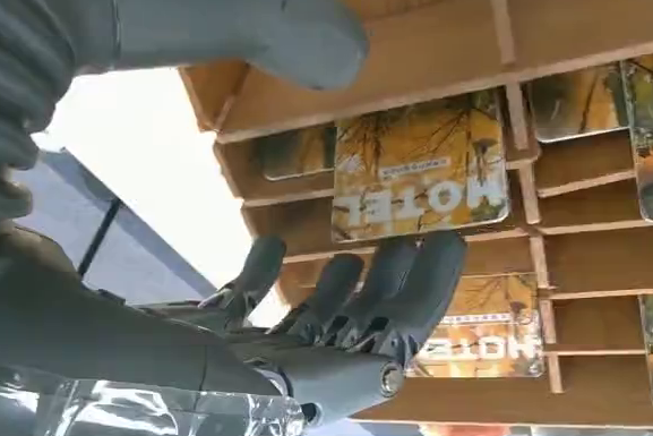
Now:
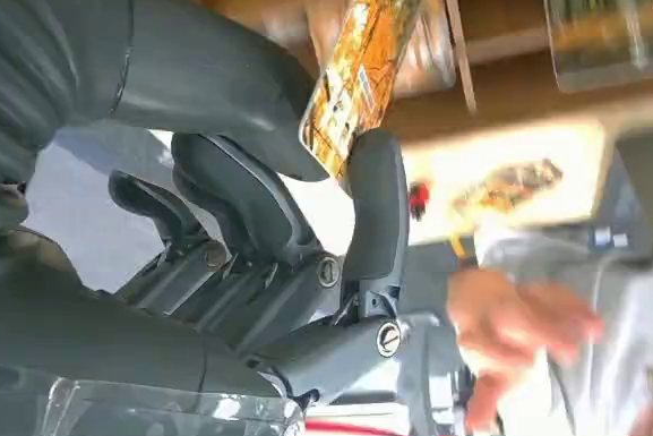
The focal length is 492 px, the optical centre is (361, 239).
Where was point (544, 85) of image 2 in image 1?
[636, 390]
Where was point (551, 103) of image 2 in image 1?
[644, 413]
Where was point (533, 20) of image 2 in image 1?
[629, 332]
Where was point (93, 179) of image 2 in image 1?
[147, 265]
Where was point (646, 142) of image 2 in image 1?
out of view
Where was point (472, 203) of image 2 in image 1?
hidden
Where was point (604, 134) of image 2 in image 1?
out of view
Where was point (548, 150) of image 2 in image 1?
hidden
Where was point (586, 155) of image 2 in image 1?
hidden
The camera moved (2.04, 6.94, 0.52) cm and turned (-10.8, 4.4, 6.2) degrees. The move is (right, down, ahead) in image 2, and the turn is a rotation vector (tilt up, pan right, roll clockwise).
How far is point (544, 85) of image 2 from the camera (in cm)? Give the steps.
Same point in image 1: (636, 390)
Lens distortion: small
Corrected for the turn = (636, 390) rotated by (10.8, -4.4, -6.2) degrees = (589, 263)
Disparity in y = 263 - 85 = 178 px
Pixels from centre = 263 - 239 = 24 px
Depth = (focal length · move down - pixels from centre · move ahead) / disparity = (492 · 6.94 - 24 · 0.52) / 178 = (3414.48 - 12.48) / 178 = 3402 / 178 = 19.1 cm
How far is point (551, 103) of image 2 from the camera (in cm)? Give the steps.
Same point in image 1: (644, 413)
Lens distortion: small
Corrected for the turn = (644, 413) rotated by (10.8, -4.4, -6.2) degrees = (596, 283)
Disparity in y = 283 - 103 = 180 px
Pixels from centre = 283 - 239 = 44 px
Depth = (focal length · move down - pixels from centre · move ahead) / disparity = (492 · 6.94 - 44 · 0.52) / 180 = (3414.48 - 22.88) / 180 = 3391.6 / 180 = 18.8 cm
